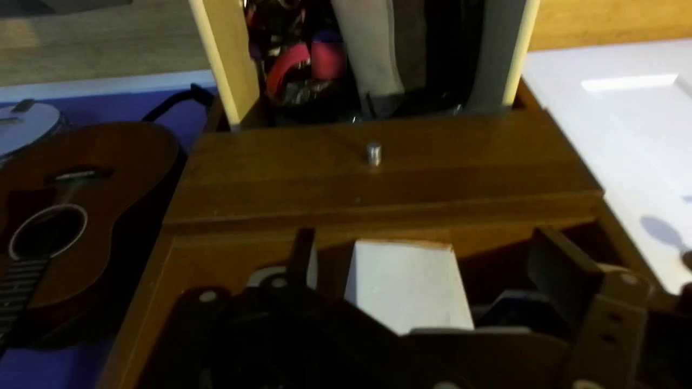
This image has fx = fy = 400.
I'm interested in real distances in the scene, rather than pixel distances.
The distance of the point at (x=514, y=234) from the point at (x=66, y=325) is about 65.1 cm.
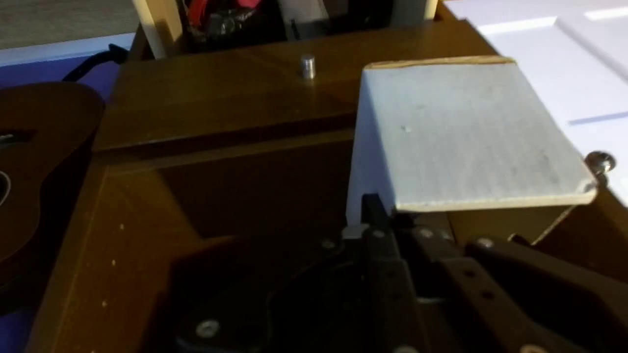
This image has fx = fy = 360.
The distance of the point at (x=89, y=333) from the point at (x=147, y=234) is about 11.0 cm.
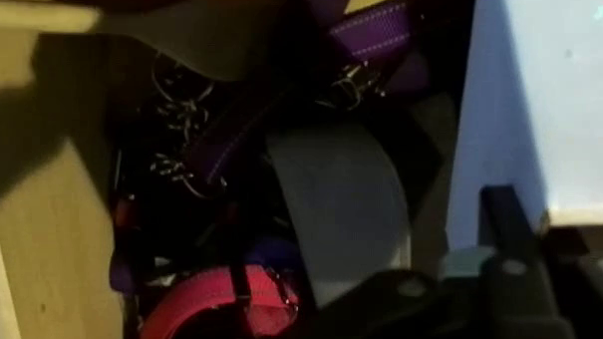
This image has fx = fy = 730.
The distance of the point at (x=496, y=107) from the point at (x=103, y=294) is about 32.4 cm.
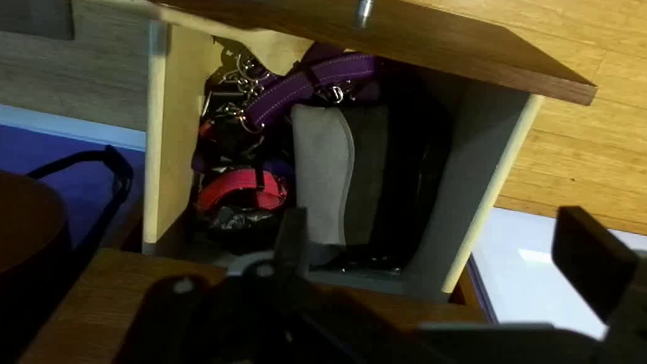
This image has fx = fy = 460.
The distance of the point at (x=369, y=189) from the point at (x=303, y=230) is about 36.9 cm.
